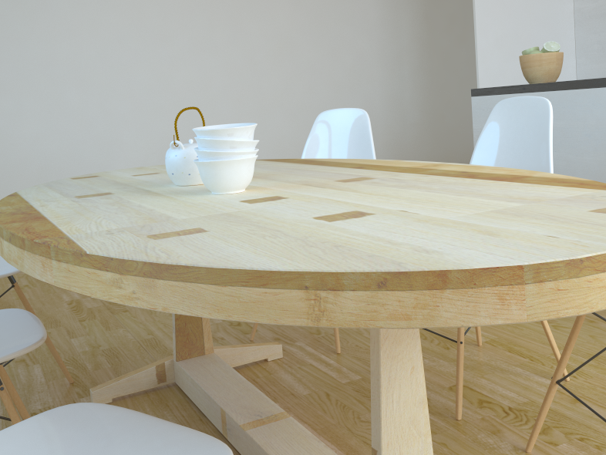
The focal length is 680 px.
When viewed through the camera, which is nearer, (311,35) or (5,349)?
(5,349)

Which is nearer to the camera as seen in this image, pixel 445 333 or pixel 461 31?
pixel 445 333

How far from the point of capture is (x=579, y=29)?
4905 mm

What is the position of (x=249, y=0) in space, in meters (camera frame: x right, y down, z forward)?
(-0.42, -1.76, 5.17)

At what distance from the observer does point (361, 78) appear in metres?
5.71

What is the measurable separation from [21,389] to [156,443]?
5.64 ft

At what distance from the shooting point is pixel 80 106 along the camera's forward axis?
4.72m

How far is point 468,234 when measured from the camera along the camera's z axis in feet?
3.04

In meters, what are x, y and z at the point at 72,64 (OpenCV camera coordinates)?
(-1.59, -1.12, 4.66)

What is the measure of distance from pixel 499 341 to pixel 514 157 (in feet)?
2.37

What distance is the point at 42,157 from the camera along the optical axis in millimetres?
4654

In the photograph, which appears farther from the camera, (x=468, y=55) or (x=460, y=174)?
(x=468, y=55)

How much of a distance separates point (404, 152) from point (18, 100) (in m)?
3.16

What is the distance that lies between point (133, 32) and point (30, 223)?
379cm

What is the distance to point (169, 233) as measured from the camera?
1.12 m

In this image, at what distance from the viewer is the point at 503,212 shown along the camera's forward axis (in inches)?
42.2

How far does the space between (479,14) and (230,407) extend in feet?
11.5

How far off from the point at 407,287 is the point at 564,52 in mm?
4739

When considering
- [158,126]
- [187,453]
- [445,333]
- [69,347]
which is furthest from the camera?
[158,126]

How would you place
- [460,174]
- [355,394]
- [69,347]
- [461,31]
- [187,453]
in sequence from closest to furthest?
[187,453]
[460,174]
[355,394]
[69,347]
[461,31]

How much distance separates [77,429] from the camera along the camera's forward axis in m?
1.05

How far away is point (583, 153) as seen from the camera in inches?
114

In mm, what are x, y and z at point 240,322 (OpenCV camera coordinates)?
(-273, 412, 3044)
